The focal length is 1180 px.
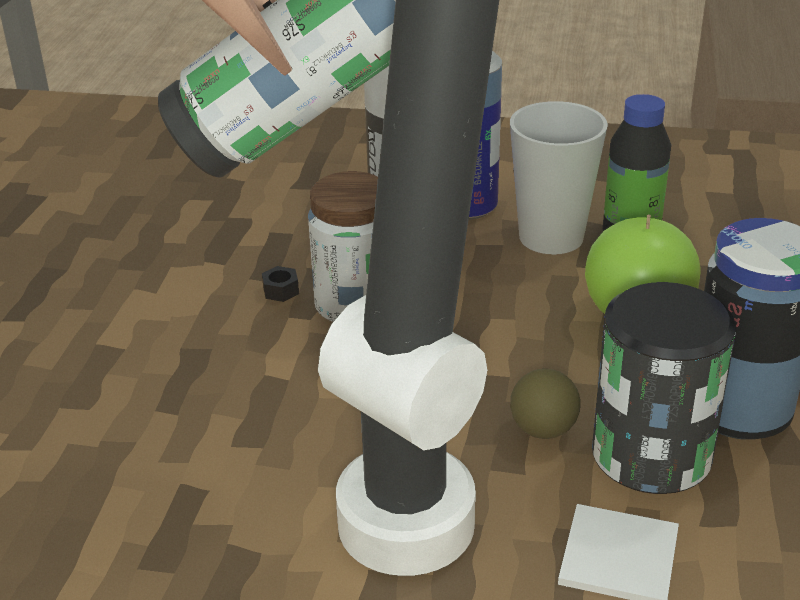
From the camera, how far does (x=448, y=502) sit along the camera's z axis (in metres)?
0.66

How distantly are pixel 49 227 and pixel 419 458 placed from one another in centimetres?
48.2

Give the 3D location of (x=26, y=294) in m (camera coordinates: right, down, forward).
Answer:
(-0.285, -0.004, 0.904)

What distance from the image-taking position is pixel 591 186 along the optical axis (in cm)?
90.7

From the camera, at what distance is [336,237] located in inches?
31.97

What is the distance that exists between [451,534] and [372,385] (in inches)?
4.33

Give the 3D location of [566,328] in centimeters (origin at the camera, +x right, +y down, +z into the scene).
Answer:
(12.0, 2.1, 85.4)

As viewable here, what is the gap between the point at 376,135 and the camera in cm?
89.1

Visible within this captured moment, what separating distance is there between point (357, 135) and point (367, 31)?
496 millimetres

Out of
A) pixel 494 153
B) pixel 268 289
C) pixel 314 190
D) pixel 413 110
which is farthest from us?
pixel 494 153

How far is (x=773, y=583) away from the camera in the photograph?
0.66 meters

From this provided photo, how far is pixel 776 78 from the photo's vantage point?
8.123 feet

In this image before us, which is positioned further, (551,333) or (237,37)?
(551,333)

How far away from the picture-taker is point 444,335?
1.974ft

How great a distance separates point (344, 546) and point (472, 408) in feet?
0.39

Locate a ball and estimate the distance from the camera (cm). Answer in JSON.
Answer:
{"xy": [545, 403], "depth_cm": 73.0}

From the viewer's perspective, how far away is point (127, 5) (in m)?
3.80

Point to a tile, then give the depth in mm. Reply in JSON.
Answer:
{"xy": [619, 554], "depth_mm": 669}
